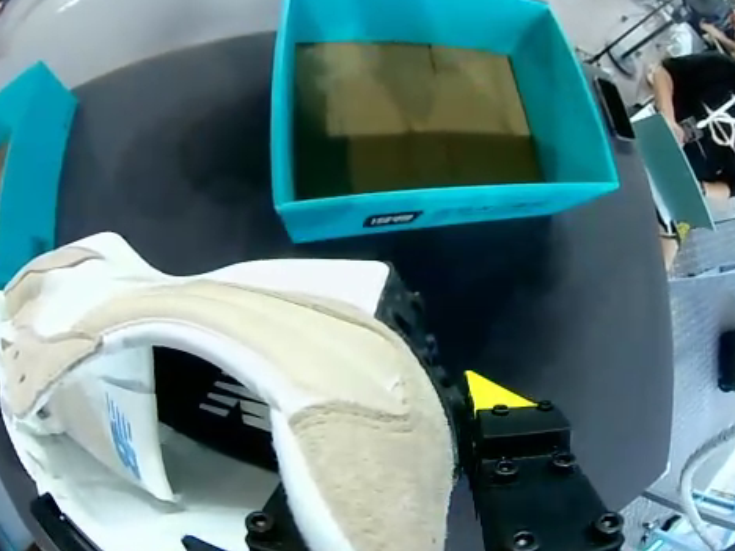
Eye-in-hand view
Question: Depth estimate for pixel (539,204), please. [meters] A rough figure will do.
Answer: 0.35 m

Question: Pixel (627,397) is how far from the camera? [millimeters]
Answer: 430 mm

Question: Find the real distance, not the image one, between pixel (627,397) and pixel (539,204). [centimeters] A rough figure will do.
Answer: 42 cm

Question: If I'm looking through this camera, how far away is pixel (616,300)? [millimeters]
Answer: 439 mm

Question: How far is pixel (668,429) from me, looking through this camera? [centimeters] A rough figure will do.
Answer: 44 cm

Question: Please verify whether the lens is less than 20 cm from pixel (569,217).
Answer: No

